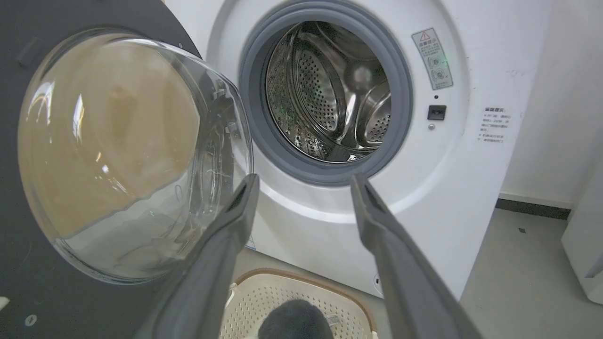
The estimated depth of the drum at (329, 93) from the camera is 78 cm.
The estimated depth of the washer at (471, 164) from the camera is 32 cm.
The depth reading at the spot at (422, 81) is 32 cm.
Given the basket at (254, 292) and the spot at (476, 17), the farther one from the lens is the basket at (254, 292).
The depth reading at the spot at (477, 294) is 56 cm.
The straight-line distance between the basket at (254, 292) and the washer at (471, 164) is 49 cm.
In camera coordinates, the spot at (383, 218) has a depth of 8 cm.
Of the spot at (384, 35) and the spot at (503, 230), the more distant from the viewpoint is the spot at (503, 230).
